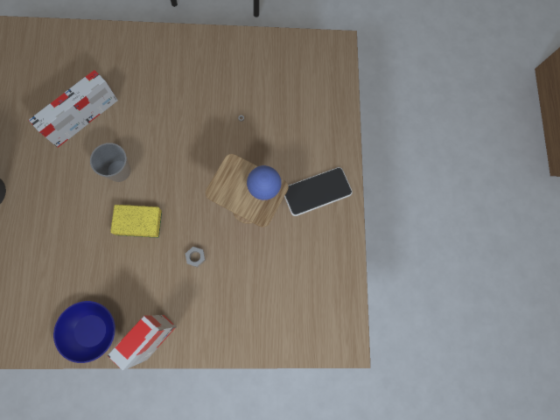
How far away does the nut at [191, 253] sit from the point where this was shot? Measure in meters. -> 0.951
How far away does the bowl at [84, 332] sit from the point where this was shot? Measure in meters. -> 0.911
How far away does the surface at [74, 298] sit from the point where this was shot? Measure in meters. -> 0.929
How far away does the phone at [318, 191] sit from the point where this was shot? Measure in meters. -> 1.007
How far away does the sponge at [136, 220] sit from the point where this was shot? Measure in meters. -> 0.941
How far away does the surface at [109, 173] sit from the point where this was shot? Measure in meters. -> 0.992
